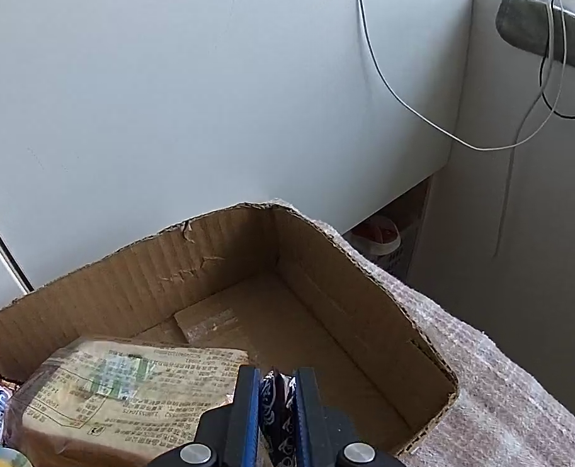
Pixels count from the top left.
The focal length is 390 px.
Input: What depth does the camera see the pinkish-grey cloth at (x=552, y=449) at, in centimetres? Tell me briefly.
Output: Approximately 16.2 centimetres.
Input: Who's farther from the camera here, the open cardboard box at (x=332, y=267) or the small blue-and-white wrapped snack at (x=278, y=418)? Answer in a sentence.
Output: That's the open cardboard box.
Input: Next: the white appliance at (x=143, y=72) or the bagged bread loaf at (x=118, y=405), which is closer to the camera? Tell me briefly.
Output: the bagged bread loaf
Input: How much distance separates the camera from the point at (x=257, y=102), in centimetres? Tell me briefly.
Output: 30.8 centimetres.
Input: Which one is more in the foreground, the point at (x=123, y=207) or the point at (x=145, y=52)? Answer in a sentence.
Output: The point at (x=145, y=52) is closest.
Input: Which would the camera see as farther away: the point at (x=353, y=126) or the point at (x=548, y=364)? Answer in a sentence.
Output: The point at (x=548, y=364) is more distant.
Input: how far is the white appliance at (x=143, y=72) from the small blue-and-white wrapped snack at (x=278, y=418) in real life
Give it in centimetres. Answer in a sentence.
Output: They're about 22.5 centimetres apart.
